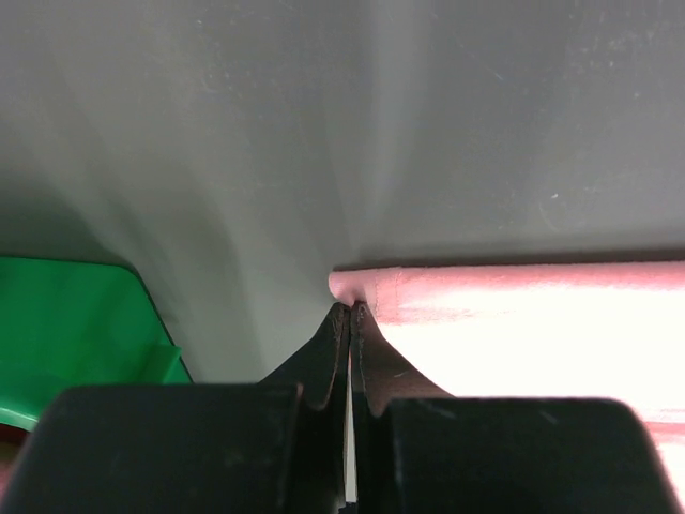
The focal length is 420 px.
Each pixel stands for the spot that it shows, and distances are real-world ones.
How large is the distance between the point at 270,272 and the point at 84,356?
6.1cm

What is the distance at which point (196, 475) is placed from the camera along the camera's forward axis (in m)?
0.030

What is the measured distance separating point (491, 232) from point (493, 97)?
0.133 ft

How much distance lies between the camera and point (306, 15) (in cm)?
8.8

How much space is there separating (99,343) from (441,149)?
118 millimetres

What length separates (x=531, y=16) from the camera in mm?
83

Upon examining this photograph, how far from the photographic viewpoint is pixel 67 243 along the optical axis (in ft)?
0.480

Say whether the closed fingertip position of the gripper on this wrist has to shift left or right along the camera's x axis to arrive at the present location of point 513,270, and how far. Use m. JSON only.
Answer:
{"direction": "right", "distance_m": 0.050}

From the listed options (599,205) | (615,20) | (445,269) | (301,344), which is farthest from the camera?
(301,344)

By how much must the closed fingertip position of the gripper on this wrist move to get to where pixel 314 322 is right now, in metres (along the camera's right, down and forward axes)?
(-0.014, 0.006, 0.012)

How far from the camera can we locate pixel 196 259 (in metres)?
0.144

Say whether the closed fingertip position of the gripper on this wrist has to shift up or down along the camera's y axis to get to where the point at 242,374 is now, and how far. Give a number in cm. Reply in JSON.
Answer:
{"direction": "down", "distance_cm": 3.5}

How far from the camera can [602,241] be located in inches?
4.67

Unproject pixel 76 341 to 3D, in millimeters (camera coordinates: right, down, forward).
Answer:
(-81, 25, 124)

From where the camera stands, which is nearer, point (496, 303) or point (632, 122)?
point (632, 122)

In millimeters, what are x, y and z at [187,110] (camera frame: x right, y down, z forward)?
(-41, -38, 106)

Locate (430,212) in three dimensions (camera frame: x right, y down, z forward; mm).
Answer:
(24, -13, 119)

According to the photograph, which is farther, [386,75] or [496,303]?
[496,303]

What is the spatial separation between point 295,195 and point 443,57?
53mm

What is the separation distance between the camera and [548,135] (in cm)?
9.9

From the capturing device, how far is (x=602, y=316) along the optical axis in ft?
0.436

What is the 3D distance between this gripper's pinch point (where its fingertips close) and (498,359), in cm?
5.8

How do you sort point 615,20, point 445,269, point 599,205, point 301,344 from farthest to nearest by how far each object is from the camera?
point 301,344
point 445,269
point 599,205
point 615,20

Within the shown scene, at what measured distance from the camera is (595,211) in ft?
0.368

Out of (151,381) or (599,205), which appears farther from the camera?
(151,381)

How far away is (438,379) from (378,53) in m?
0.124

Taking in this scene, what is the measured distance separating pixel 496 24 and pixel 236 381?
0.183 meters
